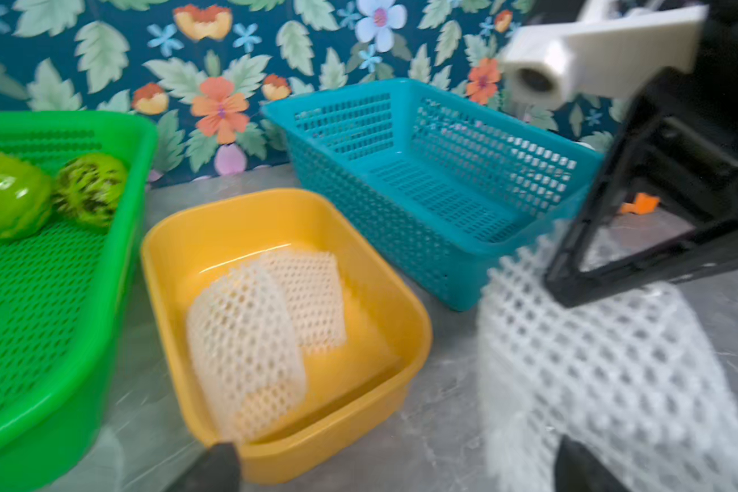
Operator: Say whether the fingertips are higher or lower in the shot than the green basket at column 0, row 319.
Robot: lower
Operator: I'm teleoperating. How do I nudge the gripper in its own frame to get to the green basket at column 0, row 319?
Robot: left 13.1 inches; down 4.1 inches; forward 7.5 inches
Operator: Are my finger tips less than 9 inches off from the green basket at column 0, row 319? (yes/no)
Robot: no
